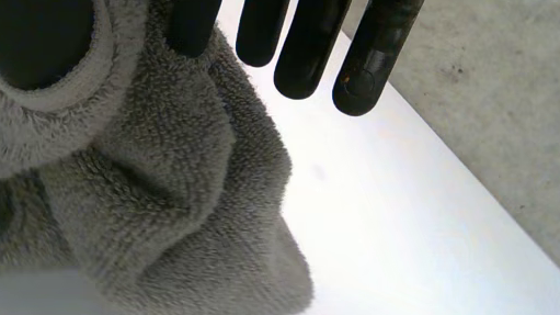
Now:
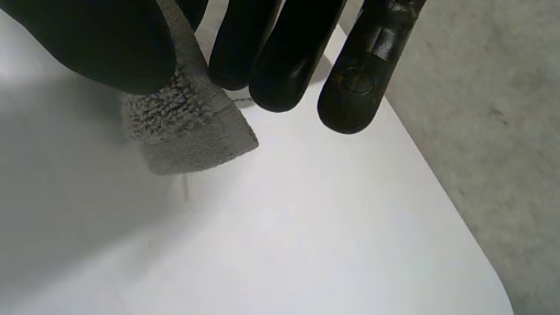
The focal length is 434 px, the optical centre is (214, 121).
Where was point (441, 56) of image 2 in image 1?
[526, 124]
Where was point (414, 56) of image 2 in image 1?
[496, 127]
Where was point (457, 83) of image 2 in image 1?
[551, 151]
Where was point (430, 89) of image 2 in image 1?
[519, 159]
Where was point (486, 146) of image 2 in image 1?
out of view
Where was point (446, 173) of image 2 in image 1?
[555, 247]
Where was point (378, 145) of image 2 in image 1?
[481, 236]
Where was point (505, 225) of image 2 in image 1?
out of view
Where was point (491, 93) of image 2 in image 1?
out of view
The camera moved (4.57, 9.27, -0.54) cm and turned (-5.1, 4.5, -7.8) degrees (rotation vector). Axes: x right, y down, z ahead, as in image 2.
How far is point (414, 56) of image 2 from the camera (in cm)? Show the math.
Match in image 1: (496, 127)
Lens distortion: small
Without the rotation = (496, 127) rotated by (5.1, -4.5, 7.8) degrees = (449, 123)
Parallax in y = 123 - 56 = 67 px
Pixels from centre = 123 - 121 = 2 px
Depth = (focal length * move down - pixels from centre * move ahead) / parallax = (434 * 9.27 - 2 * (-0.54)) / 67 = (4023.18 - (-1.08)) / 67 = 4024.26 / 67 = 60.1 cm
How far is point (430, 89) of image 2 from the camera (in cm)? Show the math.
Match in image 1: (519, 159)
Lens distortion: small
Without the rotation = (519, 159) rotated by (5.1, -4.5, 7.8) degrees = (464, 156)
Parallax in y = 156 - 89 = 67 px
Pixels from centre = 156 - 121 = 35 px
Depth = (focal length * move down - pixels from centre * move ahead) / parallax = (434 * 9.27 - 35 * (-0.54)) / 67 = (4023.18 - (-18.9)) / 67 = 4042.08 / 67 = 60.3 cm
